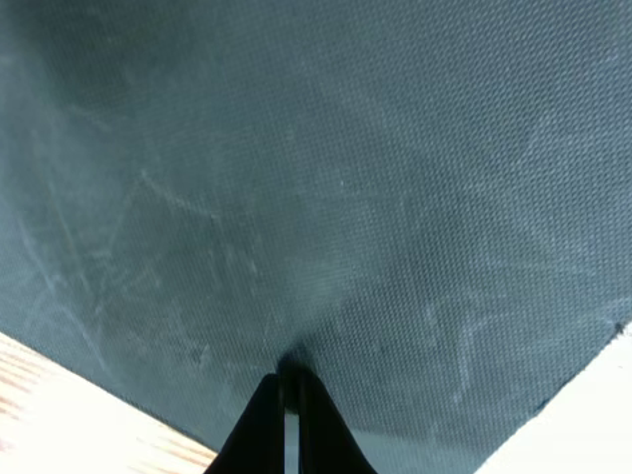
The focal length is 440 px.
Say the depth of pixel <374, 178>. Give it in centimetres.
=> Depth: 7.8 centimetres.
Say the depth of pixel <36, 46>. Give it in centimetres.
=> Depth: 7.7 centimetres.
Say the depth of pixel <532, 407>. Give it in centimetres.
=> Depth: 9.0 centimetres.
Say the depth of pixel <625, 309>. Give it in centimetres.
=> Depth: 8.1 centimetres.
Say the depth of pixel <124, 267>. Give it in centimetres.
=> Depth: 8.9 centimetres.
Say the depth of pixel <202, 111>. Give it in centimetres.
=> Depth: 7.7 centimetres.
